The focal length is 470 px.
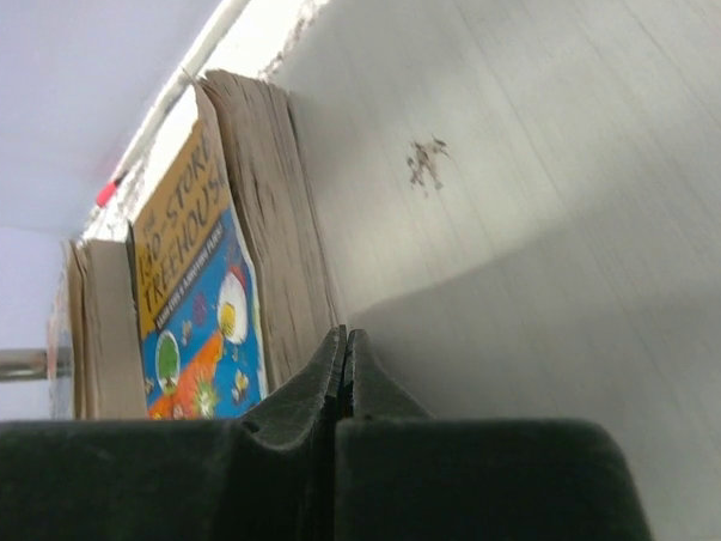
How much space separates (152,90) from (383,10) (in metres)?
0.42

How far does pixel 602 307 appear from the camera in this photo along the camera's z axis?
0.341 ft

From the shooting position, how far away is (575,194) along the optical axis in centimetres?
11.0

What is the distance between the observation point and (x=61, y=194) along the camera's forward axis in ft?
2.07

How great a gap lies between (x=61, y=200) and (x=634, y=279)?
724 millimetres

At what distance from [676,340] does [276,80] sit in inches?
7.12

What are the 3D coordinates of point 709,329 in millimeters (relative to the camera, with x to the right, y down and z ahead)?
(69, 12, 90)

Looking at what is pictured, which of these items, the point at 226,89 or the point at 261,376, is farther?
the point at 226,89

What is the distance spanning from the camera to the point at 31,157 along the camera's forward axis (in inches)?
21.84

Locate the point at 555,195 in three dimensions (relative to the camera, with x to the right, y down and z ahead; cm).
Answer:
(4.8, -1.8, 11.4)

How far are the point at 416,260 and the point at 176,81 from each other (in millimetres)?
431

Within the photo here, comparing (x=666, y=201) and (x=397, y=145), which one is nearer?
(x=666, y=201)

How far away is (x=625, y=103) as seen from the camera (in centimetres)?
10.4

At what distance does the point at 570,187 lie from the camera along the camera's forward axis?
11.1cm

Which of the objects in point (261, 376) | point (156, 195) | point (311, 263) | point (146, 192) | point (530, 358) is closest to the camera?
point (530, 358)

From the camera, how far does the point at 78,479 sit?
32 mm

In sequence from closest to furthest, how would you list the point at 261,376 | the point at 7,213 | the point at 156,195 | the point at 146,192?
the point at 261,376 → the point at 156,195 → the point at 146,192 → the point at 7,213

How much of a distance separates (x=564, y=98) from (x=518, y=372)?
69mm

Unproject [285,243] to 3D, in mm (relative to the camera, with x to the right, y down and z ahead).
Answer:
(-26, -9, 166)

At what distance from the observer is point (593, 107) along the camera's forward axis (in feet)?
0.36

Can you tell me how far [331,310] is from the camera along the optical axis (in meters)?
0.16
